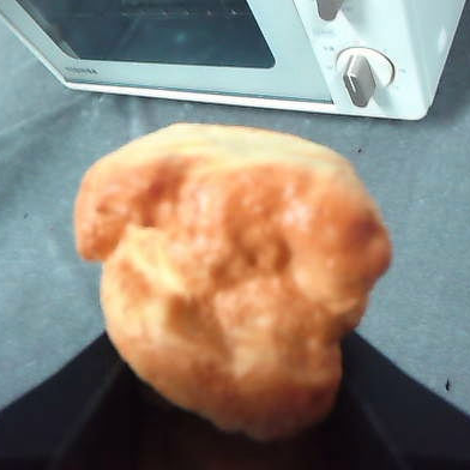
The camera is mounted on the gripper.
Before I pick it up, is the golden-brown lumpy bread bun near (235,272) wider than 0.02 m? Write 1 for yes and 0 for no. 1
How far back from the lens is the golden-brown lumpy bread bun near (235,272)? Approximately 3.0 in
